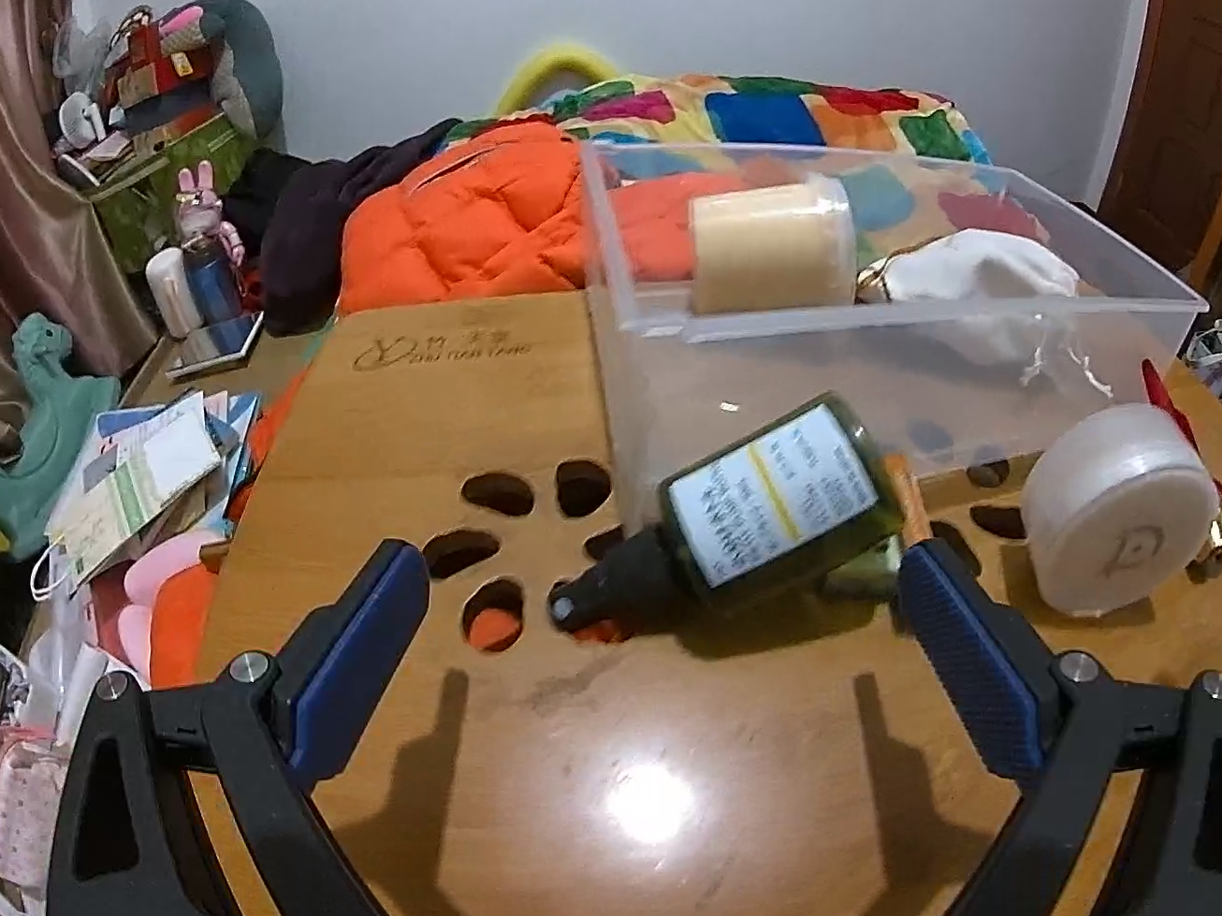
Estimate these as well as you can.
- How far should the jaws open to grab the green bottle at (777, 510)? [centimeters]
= 4
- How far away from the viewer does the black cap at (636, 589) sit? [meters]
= 0.14
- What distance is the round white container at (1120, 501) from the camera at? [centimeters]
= 11
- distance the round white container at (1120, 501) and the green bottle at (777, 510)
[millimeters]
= 96
